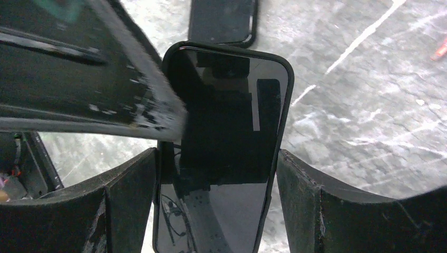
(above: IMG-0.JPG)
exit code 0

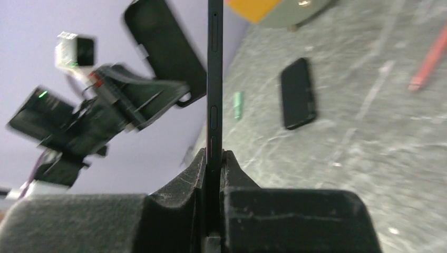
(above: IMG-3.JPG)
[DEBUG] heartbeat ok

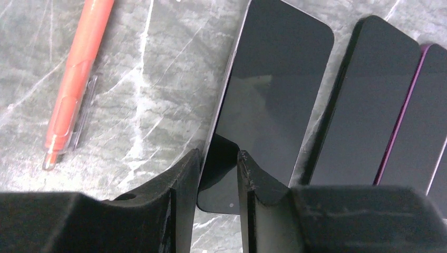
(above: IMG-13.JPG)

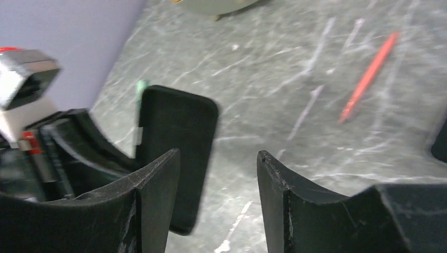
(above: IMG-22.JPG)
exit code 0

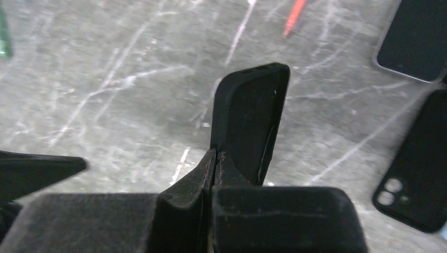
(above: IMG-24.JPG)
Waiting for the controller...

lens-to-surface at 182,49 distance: 29.3 cm
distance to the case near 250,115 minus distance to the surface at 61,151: -16.5 cm
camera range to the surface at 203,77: 29.2 cm
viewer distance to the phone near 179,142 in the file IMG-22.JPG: 21.6 cm
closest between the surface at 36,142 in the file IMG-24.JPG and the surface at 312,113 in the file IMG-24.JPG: the surface at 312,113 in the file IMG-24.JPG
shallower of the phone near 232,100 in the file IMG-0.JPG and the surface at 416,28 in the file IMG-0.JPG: the phone near 232,100 in the file IMG-0.JPG
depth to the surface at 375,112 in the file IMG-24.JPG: 26.0 cm
